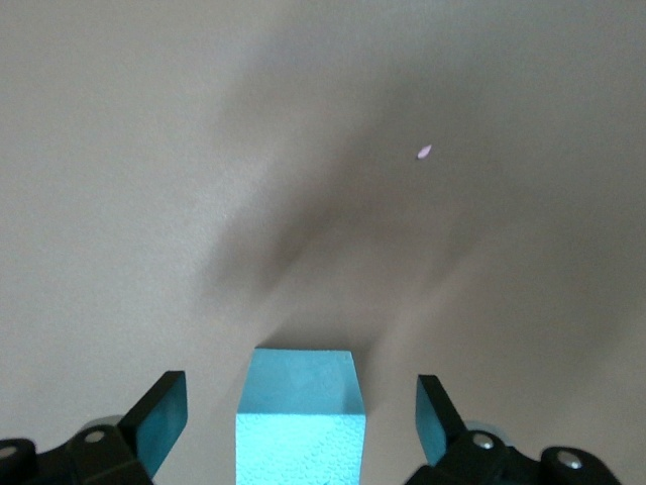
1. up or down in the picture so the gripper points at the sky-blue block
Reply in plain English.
Judging by the wrist camera, the tool tip reaches alignment with the sky-blue block by moving down.
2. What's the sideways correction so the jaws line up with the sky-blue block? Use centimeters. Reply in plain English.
The side offset from the fingertips to the sky-blue block works out to 0.1 centimeters to the left.
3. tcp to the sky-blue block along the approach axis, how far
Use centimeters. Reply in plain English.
To be level with the sky-blue block, the gripper must still advance 1.2 centimeters.
